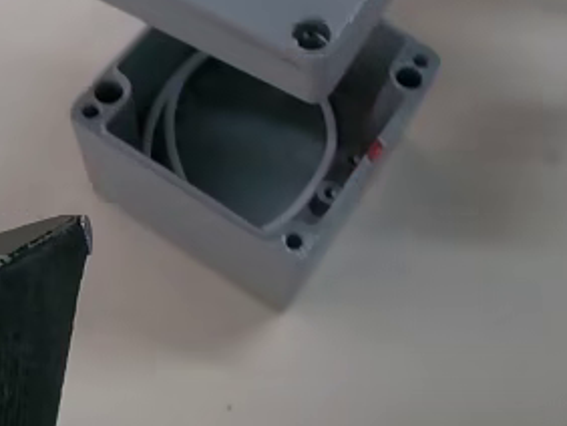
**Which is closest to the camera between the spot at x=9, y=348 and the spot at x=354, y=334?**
The spot at x=9, y=348

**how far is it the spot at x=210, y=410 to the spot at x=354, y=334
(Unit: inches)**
Around 1.8 inches

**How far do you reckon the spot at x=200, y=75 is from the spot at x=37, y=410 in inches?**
Around 6.7 inches

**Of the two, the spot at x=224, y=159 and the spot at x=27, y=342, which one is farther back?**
The spot at x=224, y=159

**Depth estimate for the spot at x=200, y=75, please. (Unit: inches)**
Around 9.4 inches

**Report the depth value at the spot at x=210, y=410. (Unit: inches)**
Around 8.4 inches

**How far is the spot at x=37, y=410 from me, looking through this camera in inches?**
Around 3.2 inches

